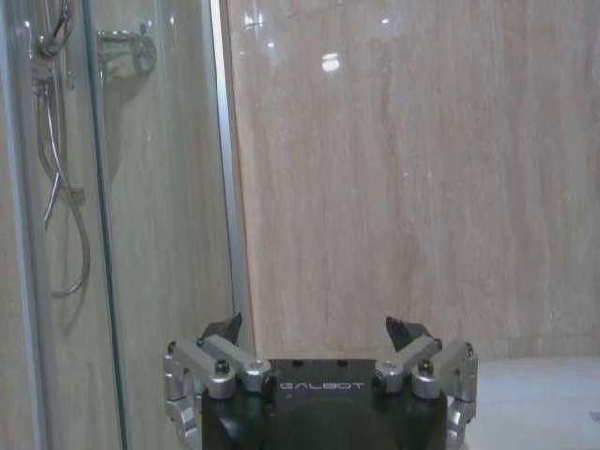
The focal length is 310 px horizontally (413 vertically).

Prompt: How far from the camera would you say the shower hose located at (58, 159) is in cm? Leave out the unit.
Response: 33.7

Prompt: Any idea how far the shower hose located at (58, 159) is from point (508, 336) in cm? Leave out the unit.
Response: 80.9

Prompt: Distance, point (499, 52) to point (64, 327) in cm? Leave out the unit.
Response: 82.6

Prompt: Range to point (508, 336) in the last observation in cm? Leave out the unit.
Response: 64.7

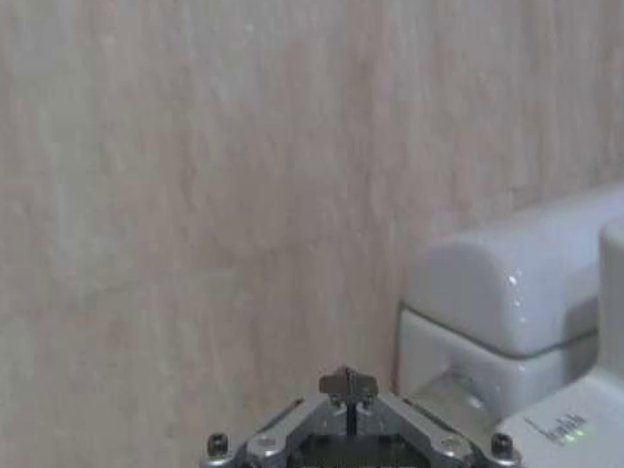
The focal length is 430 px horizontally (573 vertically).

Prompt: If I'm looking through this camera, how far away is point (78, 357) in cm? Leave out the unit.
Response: 33.6

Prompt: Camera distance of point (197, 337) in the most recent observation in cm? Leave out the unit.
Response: 37.2

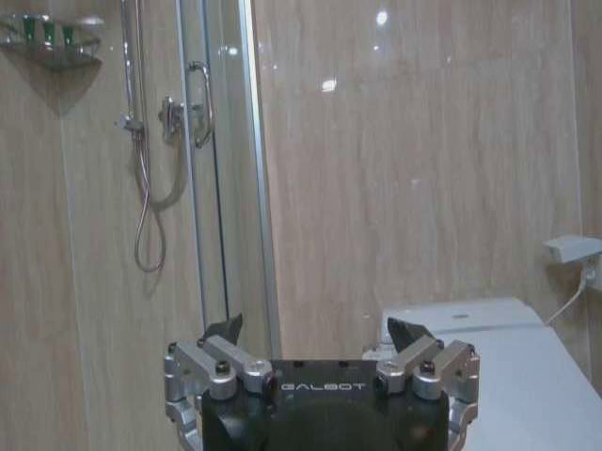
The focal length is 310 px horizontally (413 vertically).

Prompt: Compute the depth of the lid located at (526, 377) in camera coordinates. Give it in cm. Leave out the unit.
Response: 65.2

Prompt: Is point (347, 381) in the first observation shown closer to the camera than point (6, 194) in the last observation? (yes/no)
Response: Yes.

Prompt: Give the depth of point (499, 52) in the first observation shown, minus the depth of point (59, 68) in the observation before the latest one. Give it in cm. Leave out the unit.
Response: 30.9

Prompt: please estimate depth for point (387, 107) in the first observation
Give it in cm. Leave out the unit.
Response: 67.2

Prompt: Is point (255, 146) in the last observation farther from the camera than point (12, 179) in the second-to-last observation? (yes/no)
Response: Yes.

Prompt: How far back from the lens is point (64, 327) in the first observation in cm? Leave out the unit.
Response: 34.1

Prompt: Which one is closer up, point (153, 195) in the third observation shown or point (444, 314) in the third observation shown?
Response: point (444, 314) in the third observation shown

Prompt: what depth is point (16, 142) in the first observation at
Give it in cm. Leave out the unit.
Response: 30.0

